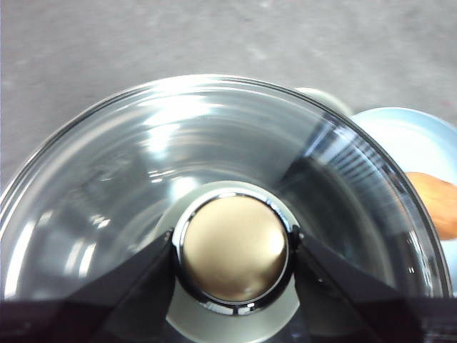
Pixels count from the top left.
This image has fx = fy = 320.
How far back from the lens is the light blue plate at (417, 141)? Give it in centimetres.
approximately 38.3 centimeters

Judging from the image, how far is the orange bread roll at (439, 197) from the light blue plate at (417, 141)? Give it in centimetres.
approximately 10.6 centimeters

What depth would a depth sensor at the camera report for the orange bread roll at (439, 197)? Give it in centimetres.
approximately 29.9 centimeters

